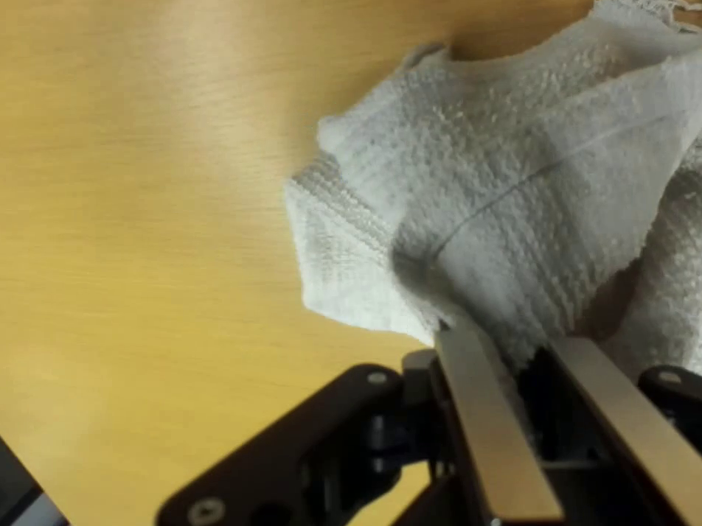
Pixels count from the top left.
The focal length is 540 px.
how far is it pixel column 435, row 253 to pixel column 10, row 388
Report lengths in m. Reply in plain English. Straight-line distance, pixel column 435, row 253 to pixel column 10, row 388: 0.612 meters.
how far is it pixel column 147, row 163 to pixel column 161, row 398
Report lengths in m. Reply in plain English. Straight-line distance, pixel column 147, row 163 to pixel column 161, row 398: 0.240 meters.
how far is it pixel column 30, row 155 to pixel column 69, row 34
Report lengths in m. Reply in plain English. Straight-line distance, pixel column 30, row 155 to pixel column 69, row 34: 0.105 meters.
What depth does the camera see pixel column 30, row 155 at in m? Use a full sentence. Along the camera's viewing axis, pixel column 30, row 155 is 0.378 meters out.
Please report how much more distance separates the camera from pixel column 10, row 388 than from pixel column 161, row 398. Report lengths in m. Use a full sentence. Relative to the camera, pixel column 10, row 388 is deeper than pixel column 161, row 398 by 0.109 meters.
